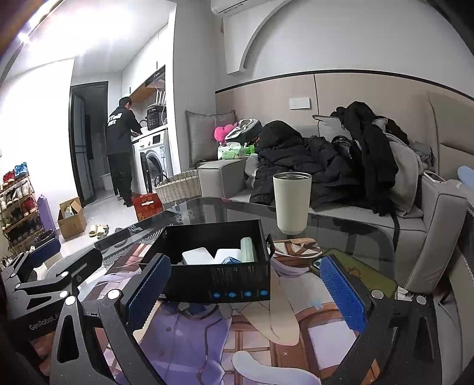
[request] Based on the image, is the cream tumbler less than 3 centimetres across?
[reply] no
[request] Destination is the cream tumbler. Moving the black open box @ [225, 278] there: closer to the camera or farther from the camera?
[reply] farther
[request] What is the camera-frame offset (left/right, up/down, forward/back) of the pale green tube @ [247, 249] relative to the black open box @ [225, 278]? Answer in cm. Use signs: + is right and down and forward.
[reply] (+2.8, -2.5, +5.4)
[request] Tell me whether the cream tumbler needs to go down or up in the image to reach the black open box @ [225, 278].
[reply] down
